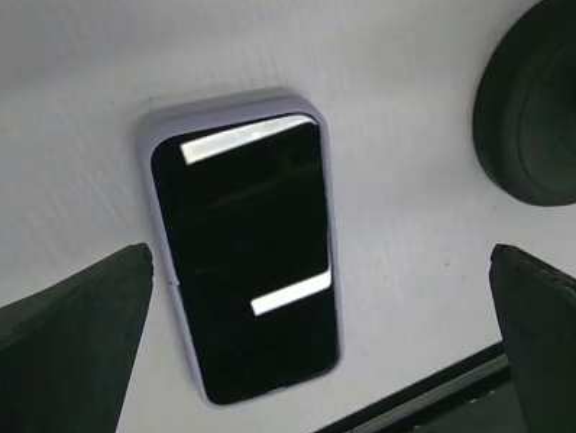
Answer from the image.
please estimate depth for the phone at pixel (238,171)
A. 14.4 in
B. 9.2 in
B
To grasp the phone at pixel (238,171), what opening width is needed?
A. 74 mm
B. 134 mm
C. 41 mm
A
